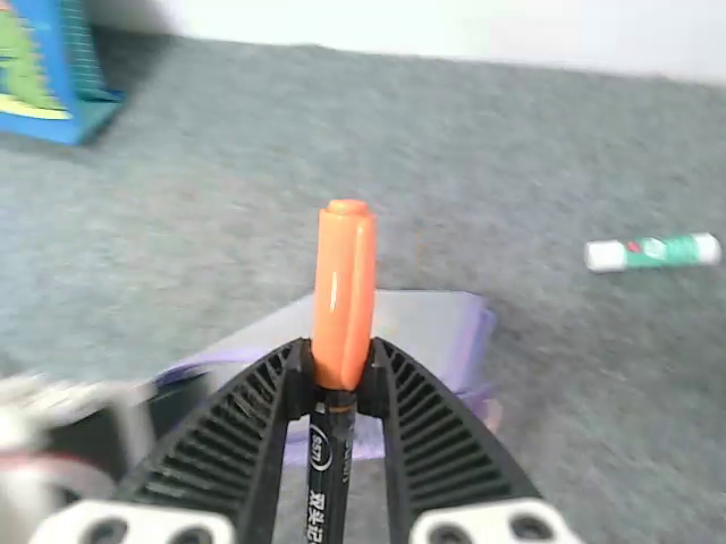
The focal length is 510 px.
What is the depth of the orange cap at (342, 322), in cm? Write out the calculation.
Real size ≈ 4.6 cm
Edges: (338, 390), (351, 199)
Apparent size = √((351 - 338)² + (390 - 199)²) = 191 px
Depth = focal length × real size / apparent size = 510 × 4.6 / 191 = 12.3 cm
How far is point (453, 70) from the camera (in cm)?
48.0
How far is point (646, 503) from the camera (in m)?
0.308
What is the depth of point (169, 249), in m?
0.458
